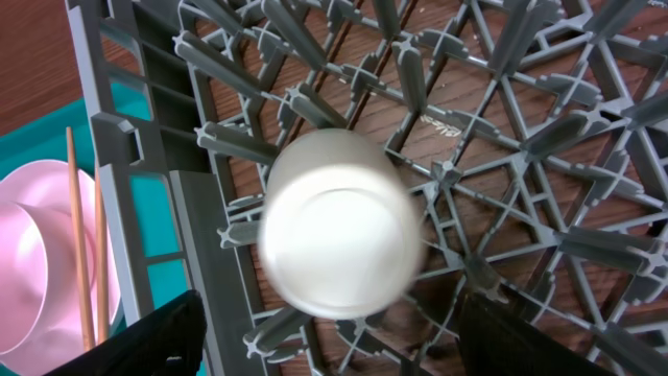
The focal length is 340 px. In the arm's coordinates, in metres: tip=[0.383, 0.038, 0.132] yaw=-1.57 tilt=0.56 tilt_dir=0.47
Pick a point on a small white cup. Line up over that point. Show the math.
Small white cup: at (341, 252)
Where the gripper would land: (349, 291)
Error right in the picture: about -0.002 m
Error up in the picture: about 0.014 m
Picture right, in the arm's axes = (cos(yaw), sin(yaw)) = (cos(-1.57), sin(-1.57)) = (0.001, -1.000)
Picture up, in the arm's axes = (-sin(yaw), cos(yaw)) = (1.000, 0.001)
Move = error right * picture right + error up * picture up = -0.002 * (0.001, -1.000) + 0.014 * (1.000, 0.001) = (0.014, 0.002) m
Goal = tip + move = (0.383, 0.038) + (0.014, 0.002) = (0.397, 0.040) m
Length of the move = sqrt(0.014^2 + 0.002^2) = 0.014 m
Lined up already (within 0.02 m)? 0.014 < 0.02, so yes
